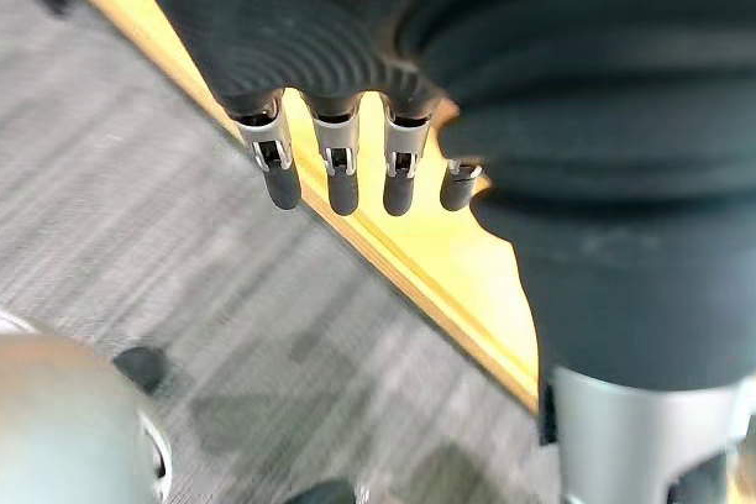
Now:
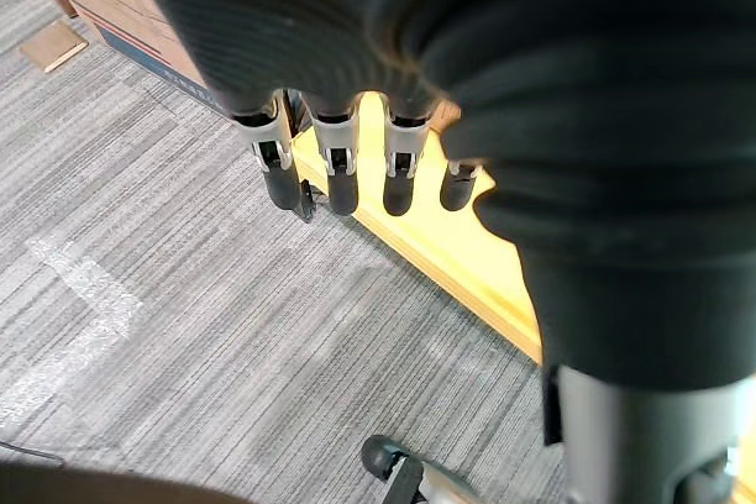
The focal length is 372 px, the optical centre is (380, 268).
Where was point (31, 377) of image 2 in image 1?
out of view
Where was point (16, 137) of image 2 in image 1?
out of view
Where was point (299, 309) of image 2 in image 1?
[53, 122]
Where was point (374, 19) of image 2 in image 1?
on the gripper
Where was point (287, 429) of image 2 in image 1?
[28, 251]
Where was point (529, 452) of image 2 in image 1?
[306, 288]
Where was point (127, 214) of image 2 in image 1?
out of view
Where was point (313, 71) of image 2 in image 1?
on the gripper
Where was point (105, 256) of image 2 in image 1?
out of view
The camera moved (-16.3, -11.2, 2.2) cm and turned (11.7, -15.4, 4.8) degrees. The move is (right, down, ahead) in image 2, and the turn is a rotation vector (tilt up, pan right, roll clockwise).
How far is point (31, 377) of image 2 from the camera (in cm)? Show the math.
In image 1: out of view, so can't triangulate
Depth by eye ≈ 54.9 cm
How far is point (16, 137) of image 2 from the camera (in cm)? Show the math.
In image 1: out of view, so can't triangulate
Depth by eye ≈ 73.2 cm
